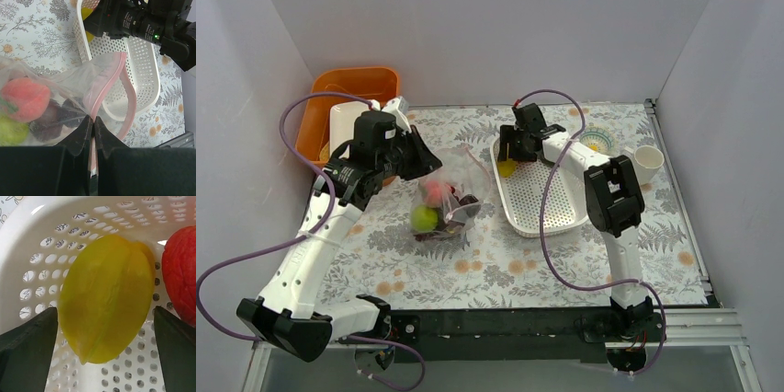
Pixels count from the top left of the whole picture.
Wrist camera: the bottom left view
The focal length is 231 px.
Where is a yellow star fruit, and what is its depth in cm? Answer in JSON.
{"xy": [104, 292], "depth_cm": 13.0}
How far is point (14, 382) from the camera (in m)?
0.081
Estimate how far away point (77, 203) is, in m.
0.099
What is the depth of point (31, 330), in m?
0.100
